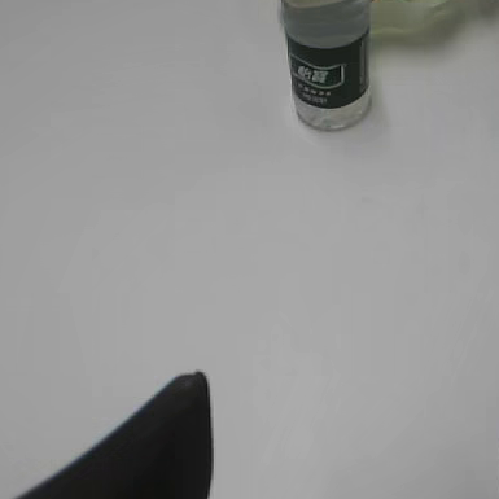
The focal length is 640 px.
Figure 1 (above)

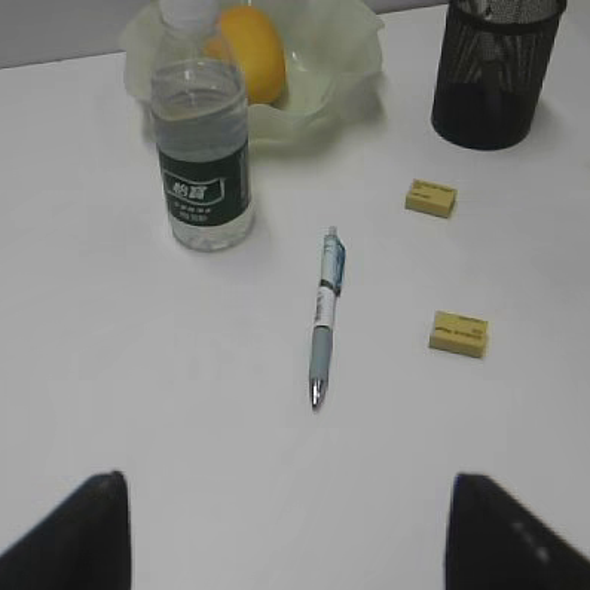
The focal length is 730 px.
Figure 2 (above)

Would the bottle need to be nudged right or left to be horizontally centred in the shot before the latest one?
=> Left.
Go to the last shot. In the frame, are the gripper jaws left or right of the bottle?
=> Right.
